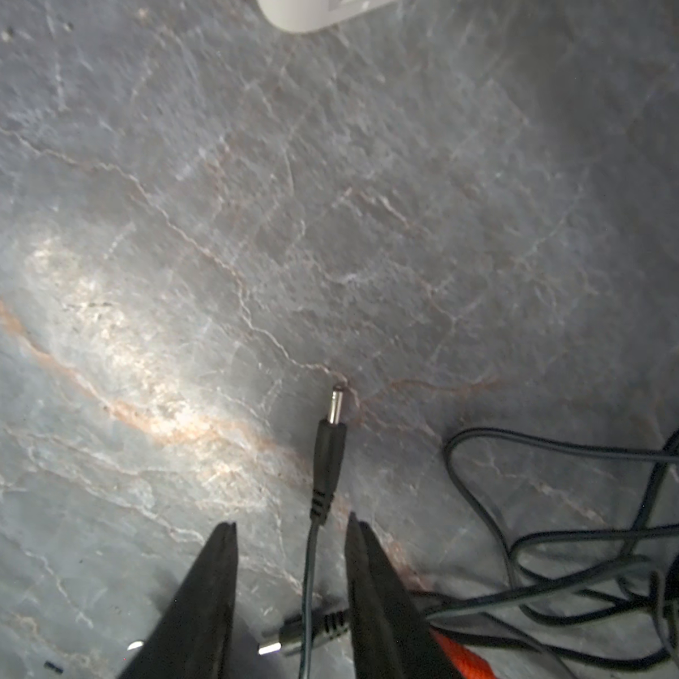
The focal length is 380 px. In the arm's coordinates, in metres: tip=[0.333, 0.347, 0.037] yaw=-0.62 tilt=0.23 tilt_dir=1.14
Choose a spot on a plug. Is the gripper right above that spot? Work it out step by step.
Plug: at (331, 428)
Where the gripper would land: (289, 482)
Error right in the picture ≈ 0.013 m
Error up in the picture ≈ 0.019 m
Picture right, in the arm's axes = (cos(yaw), sin(yaw)) = (cos(-0.62), sin(-0.62)) = (0.814, -0.581)
Picture up, in the arm's axes = (-sin(yaw), cos(yaw)) = (0.581, 0.814)
Move = error right * picture right + error up * picture up = 0.013 * (0.814, -0.581) + 0.019 * (0.581, 0.814) = (0.022, 0.008) m
New position = tip + move = (0.333, 0.347) + (0.022, 0.008) = (0.355, 0.355) m
Distance to move = sqrt(0.022^2 + 0.008^2) = 0.023 m
Lined up (within 0.02 m)? 0.023 >= 0.02, so no
